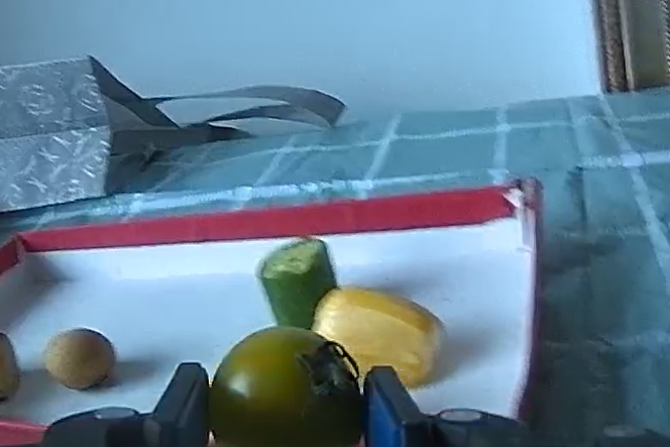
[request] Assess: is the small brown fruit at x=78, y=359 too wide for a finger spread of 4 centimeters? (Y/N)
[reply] N
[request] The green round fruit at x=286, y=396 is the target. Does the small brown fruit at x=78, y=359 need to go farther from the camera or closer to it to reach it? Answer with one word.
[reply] Closer
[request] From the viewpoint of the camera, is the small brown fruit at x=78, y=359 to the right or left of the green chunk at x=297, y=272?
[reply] Left
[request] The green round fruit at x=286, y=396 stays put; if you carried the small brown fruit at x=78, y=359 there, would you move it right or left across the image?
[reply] Right
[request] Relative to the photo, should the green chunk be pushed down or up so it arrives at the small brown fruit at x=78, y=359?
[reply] Down
